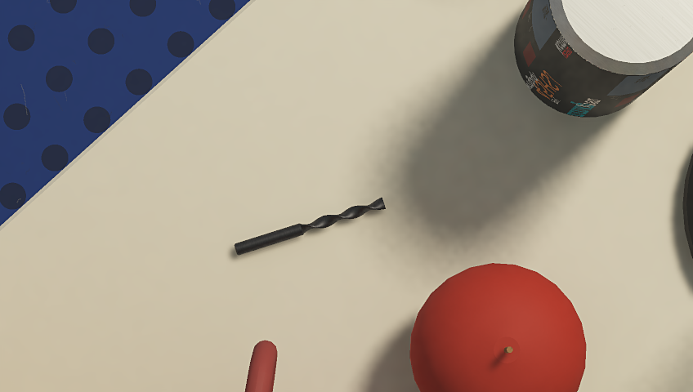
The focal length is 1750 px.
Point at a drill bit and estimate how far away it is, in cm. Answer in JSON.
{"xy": [304, 228], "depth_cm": 78.1}
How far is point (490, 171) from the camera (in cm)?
79.0
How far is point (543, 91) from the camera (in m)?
0.770
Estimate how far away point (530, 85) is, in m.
0.782
